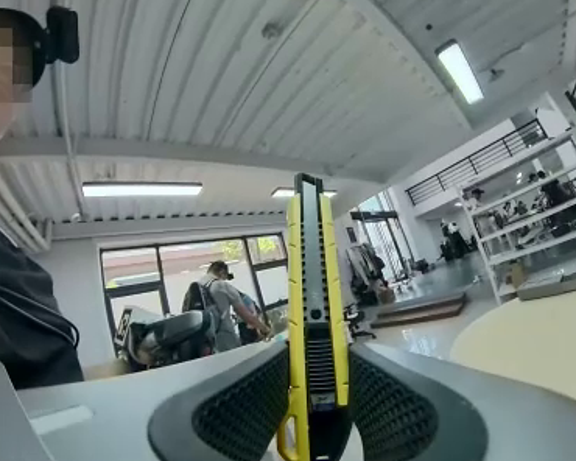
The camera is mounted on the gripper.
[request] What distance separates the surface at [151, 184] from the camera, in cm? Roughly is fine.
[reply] Roughly 215 cm.
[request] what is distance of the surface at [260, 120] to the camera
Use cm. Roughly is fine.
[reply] 223 cm.
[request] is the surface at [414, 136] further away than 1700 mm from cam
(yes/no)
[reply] yes
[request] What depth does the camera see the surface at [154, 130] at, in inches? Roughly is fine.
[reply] Roughly 76 in.
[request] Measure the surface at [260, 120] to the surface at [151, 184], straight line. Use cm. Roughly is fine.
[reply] 124 cm or so.
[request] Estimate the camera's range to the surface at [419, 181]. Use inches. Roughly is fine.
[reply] The depth is 243 in.
